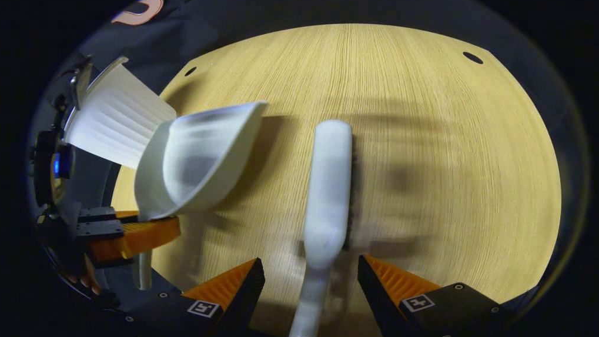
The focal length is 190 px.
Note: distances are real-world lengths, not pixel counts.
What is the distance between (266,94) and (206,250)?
270 millimetres

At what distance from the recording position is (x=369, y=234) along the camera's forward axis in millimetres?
157

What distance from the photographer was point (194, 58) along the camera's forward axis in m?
0.556

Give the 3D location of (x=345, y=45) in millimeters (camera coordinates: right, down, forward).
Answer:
(87, -275, 286)

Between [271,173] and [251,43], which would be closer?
[271,173]

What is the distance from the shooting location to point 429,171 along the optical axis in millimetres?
163

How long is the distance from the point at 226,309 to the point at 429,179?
0.208 meters

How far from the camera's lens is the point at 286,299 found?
0.493 feet

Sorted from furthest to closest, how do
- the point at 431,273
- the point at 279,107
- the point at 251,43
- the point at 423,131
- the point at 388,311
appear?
the point at 251,43
the point at 279,107
the point at 423,131
the point at 431,273
the point at 388,311

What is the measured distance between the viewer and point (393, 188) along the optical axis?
168 millimetres

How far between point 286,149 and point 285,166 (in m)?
0.024

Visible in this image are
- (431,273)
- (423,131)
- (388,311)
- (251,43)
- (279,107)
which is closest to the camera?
(388,311)

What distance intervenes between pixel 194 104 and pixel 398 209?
1.375 feet

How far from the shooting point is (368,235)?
15.8cm

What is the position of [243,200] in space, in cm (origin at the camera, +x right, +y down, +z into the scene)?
(-6.7, 4.2, 21.2)

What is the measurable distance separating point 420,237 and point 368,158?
0.107m

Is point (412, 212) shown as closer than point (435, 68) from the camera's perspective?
Yes

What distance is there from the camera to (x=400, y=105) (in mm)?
203

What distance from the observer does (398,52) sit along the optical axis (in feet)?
0.809

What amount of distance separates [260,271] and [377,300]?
0.089m

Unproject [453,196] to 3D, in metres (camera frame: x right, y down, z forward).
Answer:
(0.158, 0.030, 0.143)

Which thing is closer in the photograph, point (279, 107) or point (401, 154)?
point (401, 154)

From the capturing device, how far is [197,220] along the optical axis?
223mm
